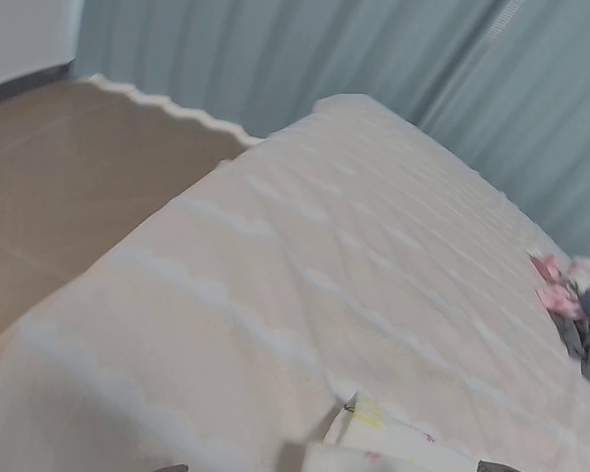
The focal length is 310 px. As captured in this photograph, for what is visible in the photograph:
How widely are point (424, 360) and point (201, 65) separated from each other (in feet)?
5.01

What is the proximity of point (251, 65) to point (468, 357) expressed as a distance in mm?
1407

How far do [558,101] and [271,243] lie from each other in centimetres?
145.2

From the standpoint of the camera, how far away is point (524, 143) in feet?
3.75

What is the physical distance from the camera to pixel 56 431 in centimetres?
9.5

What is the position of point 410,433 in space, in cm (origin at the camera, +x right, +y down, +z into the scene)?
(5.9, 9.9, 12.9)

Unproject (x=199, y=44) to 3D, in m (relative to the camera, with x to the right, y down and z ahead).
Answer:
(-0.424, -0.851, 1.300)

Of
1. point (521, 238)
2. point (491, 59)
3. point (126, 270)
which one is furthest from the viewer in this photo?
point (491, 59)

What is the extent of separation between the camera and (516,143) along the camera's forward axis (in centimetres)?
115.2

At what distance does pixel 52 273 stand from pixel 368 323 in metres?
0.71

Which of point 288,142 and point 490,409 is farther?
point 288,142

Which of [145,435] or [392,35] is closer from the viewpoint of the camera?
[145,435]

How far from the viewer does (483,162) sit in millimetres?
1244

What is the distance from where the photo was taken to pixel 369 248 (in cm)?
30.3

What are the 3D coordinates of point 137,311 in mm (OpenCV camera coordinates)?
(-88, 38, 159)

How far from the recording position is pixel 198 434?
0.12m

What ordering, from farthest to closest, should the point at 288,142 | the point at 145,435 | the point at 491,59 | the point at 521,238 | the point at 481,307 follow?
1. the point at 491,59
2. the point at 521,238
3. the point at 288,142
4. the point at 481,307
5. the point at 145,435

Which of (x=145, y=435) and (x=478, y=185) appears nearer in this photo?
(x=145, y=435)

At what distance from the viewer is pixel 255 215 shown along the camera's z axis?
26.9 cm

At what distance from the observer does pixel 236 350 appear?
16.1cm

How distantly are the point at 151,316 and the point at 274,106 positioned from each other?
1.37m

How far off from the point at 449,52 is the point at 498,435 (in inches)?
51.81

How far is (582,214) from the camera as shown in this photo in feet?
3.88
